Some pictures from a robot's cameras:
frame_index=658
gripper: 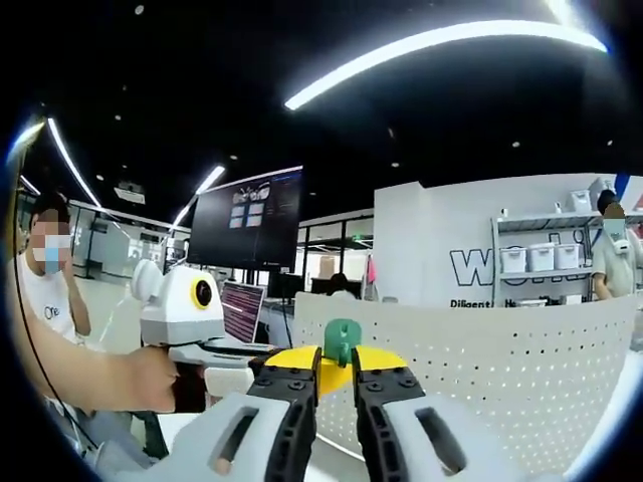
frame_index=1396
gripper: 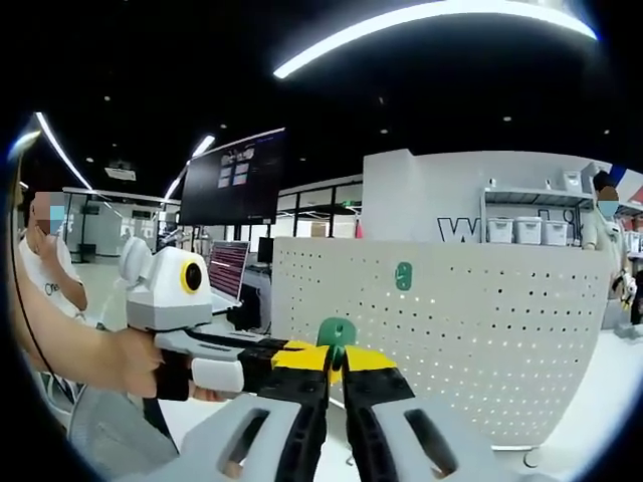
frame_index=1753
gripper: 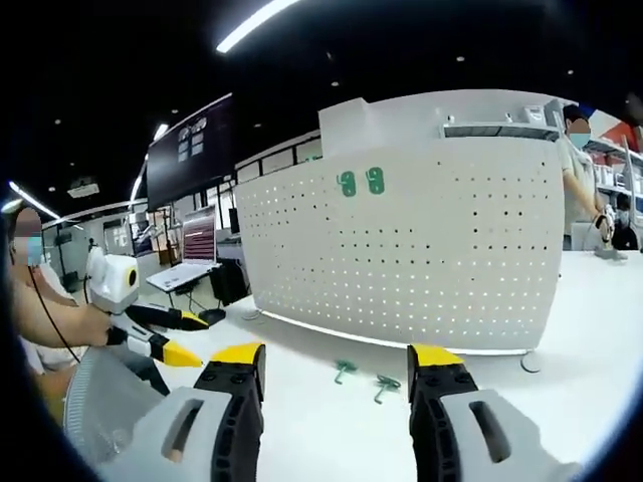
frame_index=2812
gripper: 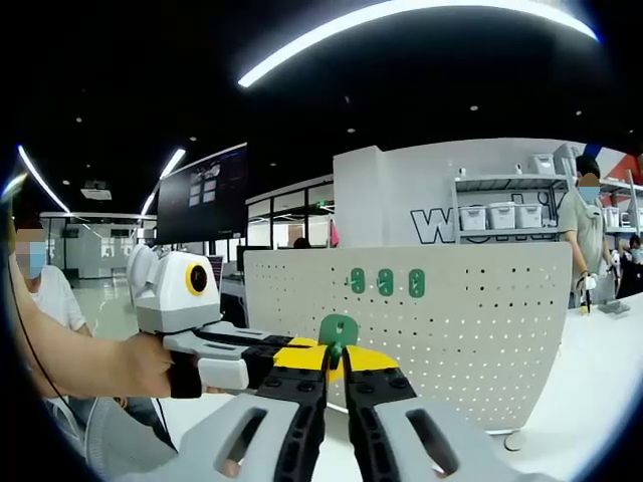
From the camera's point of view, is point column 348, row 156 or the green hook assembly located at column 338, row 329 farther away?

point column 348, row 156

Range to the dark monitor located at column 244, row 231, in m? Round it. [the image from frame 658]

0.7

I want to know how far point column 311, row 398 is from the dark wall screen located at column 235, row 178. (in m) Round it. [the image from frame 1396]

0.8

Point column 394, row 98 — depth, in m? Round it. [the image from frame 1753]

2.4

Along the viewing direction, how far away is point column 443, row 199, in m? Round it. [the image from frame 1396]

2.5

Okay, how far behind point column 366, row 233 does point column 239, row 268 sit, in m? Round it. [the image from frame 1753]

2.2

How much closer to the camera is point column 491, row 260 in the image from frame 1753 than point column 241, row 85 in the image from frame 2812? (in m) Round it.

1.1

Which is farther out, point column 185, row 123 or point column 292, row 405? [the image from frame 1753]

point column 185, row 123

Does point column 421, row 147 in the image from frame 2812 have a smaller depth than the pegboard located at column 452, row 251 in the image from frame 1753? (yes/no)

no

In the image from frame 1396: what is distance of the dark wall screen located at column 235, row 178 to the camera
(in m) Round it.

0.7

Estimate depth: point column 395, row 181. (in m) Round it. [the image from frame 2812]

2.8

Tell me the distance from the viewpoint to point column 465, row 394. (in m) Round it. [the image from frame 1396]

0.2

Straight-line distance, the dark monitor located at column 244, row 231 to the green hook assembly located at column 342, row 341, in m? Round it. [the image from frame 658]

0.7

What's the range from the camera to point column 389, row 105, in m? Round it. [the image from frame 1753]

2.5

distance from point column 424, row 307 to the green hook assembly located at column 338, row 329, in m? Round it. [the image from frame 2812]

0.2

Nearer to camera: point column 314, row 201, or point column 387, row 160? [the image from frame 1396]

point column 387, row 160

